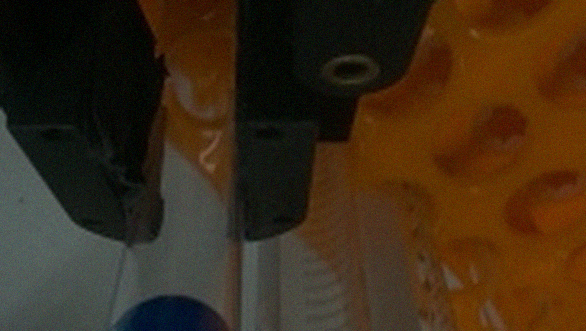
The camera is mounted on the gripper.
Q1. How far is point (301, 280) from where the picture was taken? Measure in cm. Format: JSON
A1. {"value_cm": 8}

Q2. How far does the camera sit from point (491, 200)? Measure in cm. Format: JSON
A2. {"value_cm": 14}

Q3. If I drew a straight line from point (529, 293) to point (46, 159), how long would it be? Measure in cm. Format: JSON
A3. {"value_cm": 11}

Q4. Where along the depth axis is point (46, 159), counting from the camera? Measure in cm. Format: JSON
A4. {"value_cm": 8}

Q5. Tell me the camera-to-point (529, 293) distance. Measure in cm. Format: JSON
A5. {"value_cm": 15}

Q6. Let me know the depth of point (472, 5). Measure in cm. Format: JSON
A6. {"value_cm": 11}

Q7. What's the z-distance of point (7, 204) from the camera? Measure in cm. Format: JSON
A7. {"value_cm": 19}

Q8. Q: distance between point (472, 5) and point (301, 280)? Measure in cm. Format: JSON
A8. {"value_cm": 6}

